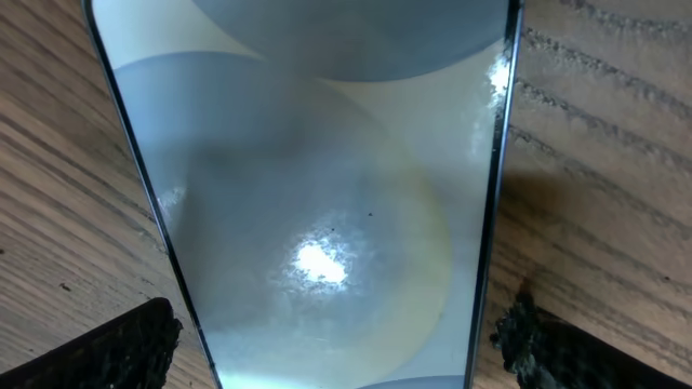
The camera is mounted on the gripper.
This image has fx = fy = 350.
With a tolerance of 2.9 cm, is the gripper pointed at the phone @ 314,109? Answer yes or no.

No

